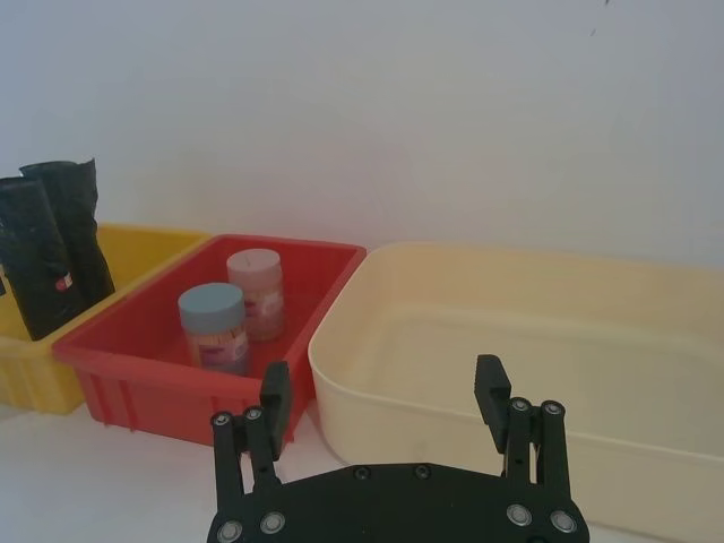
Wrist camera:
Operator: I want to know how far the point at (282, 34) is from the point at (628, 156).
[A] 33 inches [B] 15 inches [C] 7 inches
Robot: B
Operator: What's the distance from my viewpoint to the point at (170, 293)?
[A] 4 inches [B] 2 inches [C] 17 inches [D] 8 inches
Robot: C
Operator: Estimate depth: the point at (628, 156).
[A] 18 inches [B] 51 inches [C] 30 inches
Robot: A
